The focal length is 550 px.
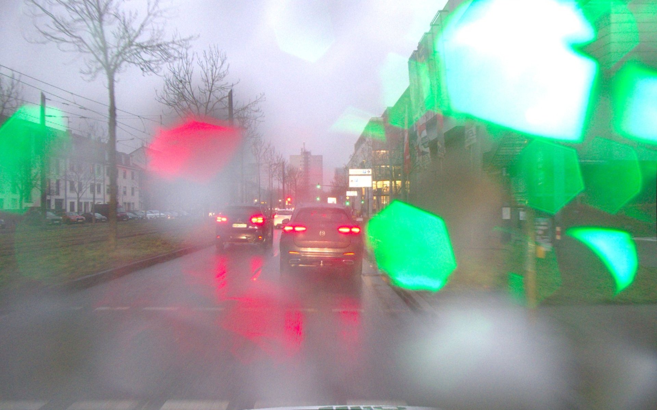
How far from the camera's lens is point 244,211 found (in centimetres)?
1925

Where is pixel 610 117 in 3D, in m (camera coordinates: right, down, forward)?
(17.80, -5.20, 35.59)

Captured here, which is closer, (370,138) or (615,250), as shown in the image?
(615,250)

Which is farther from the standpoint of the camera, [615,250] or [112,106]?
[112,106]

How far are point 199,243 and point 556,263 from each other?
1332cm

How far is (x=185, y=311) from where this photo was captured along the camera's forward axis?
26.2 feet

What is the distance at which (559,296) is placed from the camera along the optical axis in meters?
8.98

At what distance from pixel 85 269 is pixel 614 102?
3369 cm

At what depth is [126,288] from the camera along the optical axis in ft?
33.5

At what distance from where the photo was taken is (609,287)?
9.62 meters

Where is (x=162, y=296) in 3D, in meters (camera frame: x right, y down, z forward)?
(-2.98, 1.57, 9.59)

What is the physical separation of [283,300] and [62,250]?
36.9 feet

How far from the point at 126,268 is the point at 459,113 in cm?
4167

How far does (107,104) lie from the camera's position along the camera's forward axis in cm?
1552

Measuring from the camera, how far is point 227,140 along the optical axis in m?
42.0

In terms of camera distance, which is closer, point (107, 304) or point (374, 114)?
point (107, 304)

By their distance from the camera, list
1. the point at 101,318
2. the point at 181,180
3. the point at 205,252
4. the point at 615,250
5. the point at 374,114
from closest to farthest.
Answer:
the point at 101,318 < the point at 615,250 < the point at 205,252 < the point at 374,114 < the point at 181,180

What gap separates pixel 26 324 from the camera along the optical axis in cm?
716

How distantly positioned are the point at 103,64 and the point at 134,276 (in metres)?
6.79

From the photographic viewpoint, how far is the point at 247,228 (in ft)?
63.3

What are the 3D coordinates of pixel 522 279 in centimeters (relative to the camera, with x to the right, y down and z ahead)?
(370, 147, 1086)

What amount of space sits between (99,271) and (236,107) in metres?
19.4

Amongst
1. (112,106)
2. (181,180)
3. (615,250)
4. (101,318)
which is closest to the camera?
(101,318)
